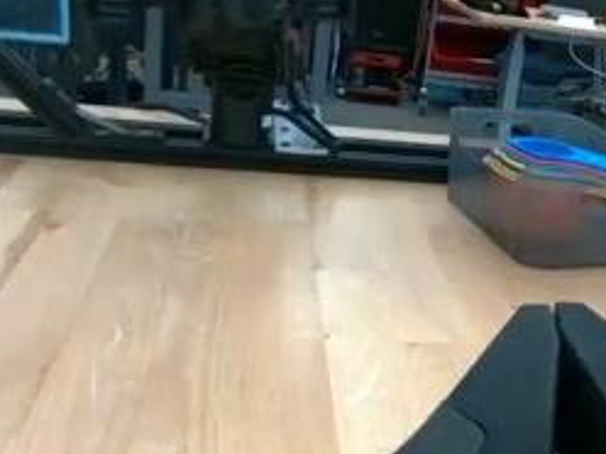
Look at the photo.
### Need depth of the spot at (243,216) from the camera.
25.4 in

### How far away from the viewer does the spot at (35,8) sit?
97.6 in

### How far away from the viewer does the spot at (306,145) sit?
29.8 in

### I wonder if the spot at (323,169) is further away from the camera than the spot at (142,413).
yes

### Can you tell how far the spot at (560,67) is from the camera?
151.5 in

### how far the spot at (208,45) from the spot at (142,413)
15.5 in

### distance from camera to the spot at (208,45)?
27.7 in

